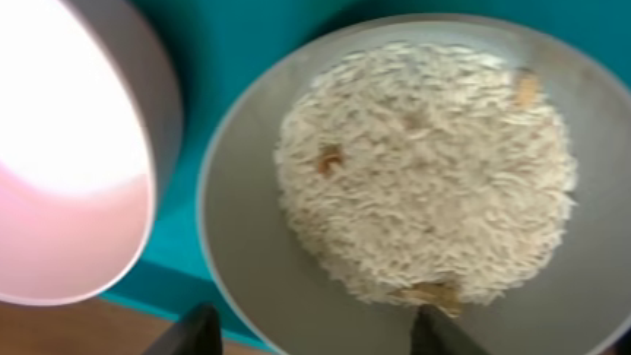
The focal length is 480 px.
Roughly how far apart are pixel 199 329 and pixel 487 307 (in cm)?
11.8

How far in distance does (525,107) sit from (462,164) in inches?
1.01

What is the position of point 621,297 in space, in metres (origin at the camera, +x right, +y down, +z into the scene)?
(0.085, 0.033, 0.132)

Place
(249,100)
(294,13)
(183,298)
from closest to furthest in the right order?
(249,100) < (294,13) < (183,298)

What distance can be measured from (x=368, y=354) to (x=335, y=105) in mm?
85

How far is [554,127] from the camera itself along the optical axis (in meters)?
0.142

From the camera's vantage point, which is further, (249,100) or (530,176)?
(530,176)

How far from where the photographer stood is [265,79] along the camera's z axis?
123 millimetres

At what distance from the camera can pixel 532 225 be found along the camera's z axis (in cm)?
15.6

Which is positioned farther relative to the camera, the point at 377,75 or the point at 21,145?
the point at 21,145

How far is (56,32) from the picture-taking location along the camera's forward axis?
15.6cm

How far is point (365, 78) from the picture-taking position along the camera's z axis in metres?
0.145

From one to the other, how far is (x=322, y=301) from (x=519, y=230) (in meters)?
0.071

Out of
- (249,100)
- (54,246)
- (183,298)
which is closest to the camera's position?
(249,100)

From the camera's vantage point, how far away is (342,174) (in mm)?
162

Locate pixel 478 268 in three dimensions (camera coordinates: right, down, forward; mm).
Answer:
(56, 31, 165)

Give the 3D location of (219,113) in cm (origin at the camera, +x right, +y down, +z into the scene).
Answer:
(-3.4, -2.3, 17.0)

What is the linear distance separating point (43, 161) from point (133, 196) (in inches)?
1.74

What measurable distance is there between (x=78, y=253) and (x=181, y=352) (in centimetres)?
11.1

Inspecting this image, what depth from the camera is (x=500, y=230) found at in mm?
159

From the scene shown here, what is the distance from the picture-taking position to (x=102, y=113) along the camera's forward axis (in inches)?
6.67

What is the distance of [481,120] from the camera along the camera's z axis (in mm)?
146

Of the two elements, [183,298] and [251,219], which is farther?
[183,298]
